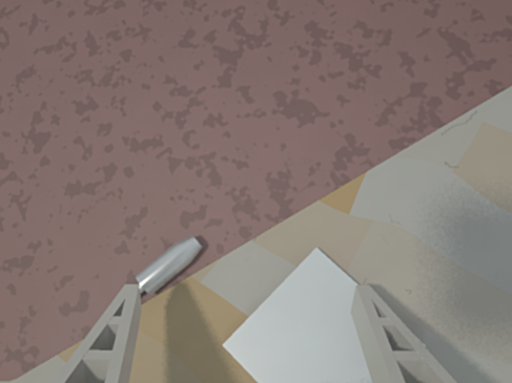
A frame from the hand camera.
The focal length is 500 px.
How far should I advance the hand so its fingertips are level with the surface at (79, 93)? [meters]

0.085 meters.

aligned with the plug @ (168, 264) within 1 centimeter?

No.

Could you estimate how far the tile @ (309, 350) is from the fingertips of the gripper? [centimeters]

2.9 centimeters.

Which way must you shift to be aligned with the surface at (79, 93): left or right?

Left.

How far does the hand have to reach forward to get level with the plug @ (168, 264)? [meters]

0.019 meters.

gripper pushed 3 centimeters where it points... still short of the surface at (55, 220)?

Yes.

